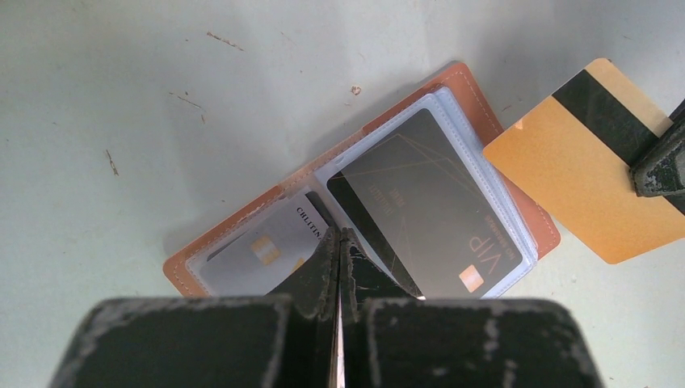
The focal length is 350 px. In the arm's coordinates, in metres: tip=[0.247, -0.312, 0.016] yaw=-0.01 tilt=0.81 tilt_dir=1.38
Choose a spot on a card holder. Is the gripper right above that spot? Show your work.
Card holder: pixel (455, 78)
Where the gripper would land: (337, 232)
Gap right in the image ~ 0.054 m
Gap up in the image ~ 0.070 m
Image right, in the arm's axes = (cos(yaw), sin(yaw)) = (cos(-0.01), sin(-0.01)) = (1.000, -0.010)
Image up, in the arm's axes = (-sin(yaw), cos(yaw)) = (0.010, 1.000)
Move = gap right * image right + gap up * image up = 0.054 * (1.000, -0.010) + 0.070 * (0.010, 1.000) = (0.055, 0.069) m
Goal = tip + move = (0.247, -0.312) + (0.055, 0.069) = (0.302, -0.243) m
Distance to move = sqrt(0.055**2 + 0.069**2) = 0.088 m
Lined up (within 0.02 m)? 0.088 >= 0.02, so no
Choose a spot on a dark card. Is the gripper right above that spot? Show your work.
Dark card: pixel (407, 194)
Where the gripper would land: (337, 232)
Gap right in the image ~ 0.029 m
Gap up in the image ~ 0.018 m
Image right, in the arm's axes = (cos(yaw), sin(yaw)) = (cos(-0.01), sin(-0.01)) = (1.000, -0.010)
Image up, in the arm's axes = (-sin(yaw), cos(yaw)) = (0.010, 1.000)
Move = gap right * image right + gap up * image up = 0.029 * (1.000, -0.010) + 0.018 * (0.010, 1.000) = (0.029, 0.018) m
Goal = tip + move = (0.247, -0.312) + (0.029, 0.018) = (0.276, -0.294) m
Distance to move = sqrt(0.029**2 + 0.018**2) = 0.034 m
Lined up (within 0.02 m)? 0.034 >= 0.02, so no
